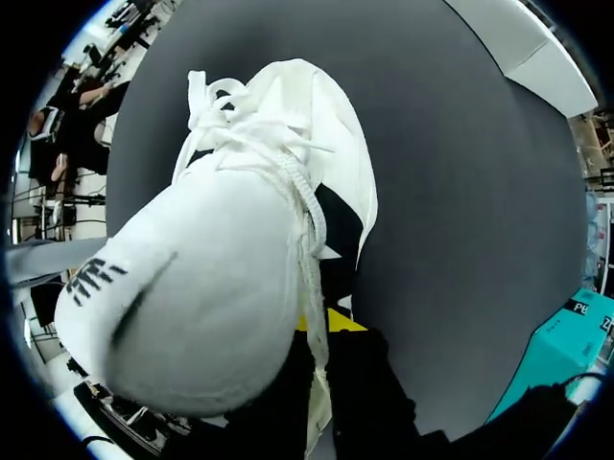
<question>How far does the camera sit from the surface at (485, 218)?</question>
<answer>~15.4 cm.</answer>
<question>Could you check if the surface at (433, 336) is closer to the camera than 7.8 cm? (Y/N)</question>
<answer>N.</answer>
<question>How far off is the surface at (433, 336) from the surface at (419, 379)?</question>
<answer>~6.6 cm.</answer>
